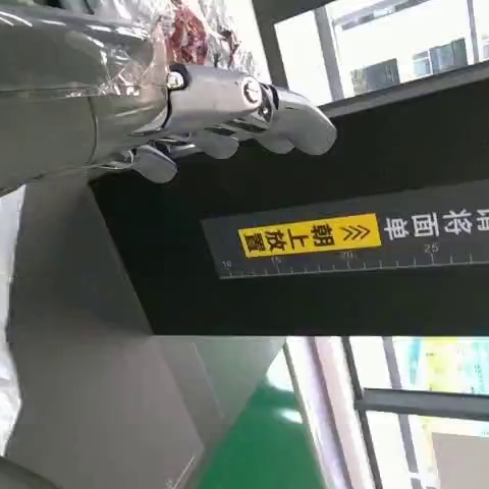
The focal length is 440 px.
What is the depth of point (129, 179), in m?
0.31
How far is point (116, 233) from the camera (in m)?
0.33
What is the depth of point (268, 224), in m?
0.27
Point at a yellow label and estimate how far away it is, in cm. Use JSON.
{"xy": [339, 233], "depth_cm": 25.4}
